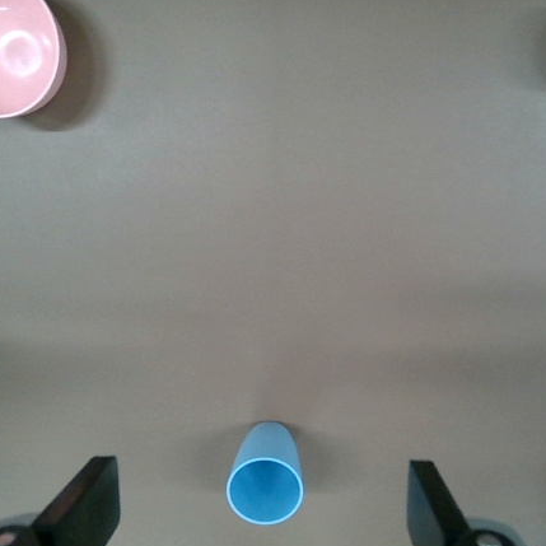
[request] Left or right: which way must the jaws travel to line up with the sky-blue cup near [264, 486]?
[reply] left
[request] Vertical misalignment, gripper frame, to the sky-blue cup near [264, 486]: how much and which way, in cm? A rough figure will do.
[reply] 21 down
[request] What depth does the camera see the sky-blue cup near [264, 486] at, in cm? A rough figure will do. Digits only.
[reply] 56
